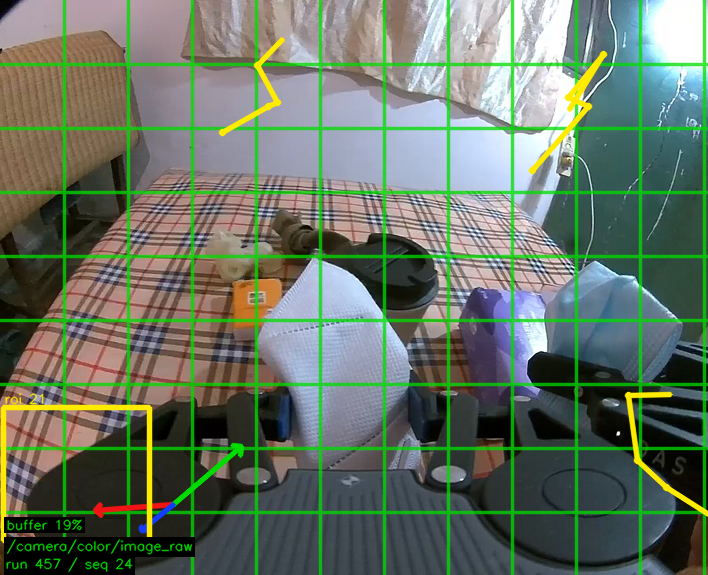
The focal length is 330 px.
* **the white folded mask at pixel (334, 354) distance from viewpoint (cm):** 13
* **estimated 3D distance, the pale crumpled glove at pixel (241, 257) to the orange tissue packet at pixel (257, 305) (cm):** 7
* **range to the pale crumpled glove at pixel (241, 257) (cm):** 38
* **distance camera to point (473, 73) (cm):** 86
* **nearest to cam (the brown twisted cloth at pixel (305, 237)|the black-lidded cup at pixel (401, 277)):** black-lidded cup
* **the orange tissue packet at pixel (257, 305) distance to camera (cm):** 34
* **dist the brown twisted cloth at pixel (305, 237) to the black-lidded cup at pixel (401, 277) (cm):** 20
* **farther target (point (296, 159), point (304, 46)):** point (296, 159)
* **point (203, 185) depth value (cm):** 59
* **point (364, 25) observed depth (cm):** 75
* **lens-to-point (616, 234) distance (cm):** 81
